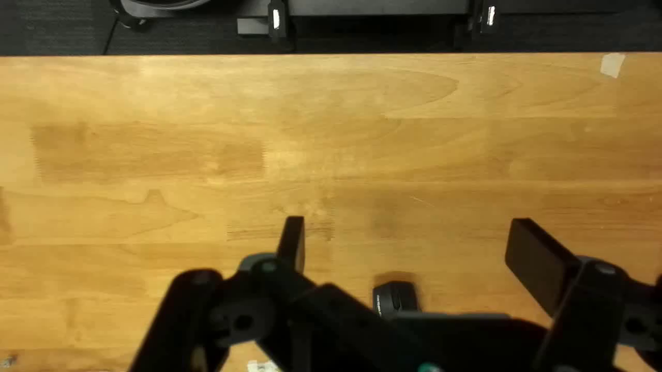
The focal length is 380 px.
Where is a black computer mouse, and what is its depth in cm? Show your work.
Pixel: (394, 295)
Opposite edges: (373, 303), (415, 293)
Apparent span = sqrt((415 - 373)**2 + (303 - 293)**2) = 43 px
Real span ~ 5.6 cm
Distance from the camera = focal length * real span / apparent span = 380 * 5.6 / 43 = 49.5 cm
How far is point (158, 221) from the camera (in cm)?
47.6
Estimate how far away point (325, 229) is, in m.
0.479
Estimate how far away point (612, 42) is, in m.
1.132
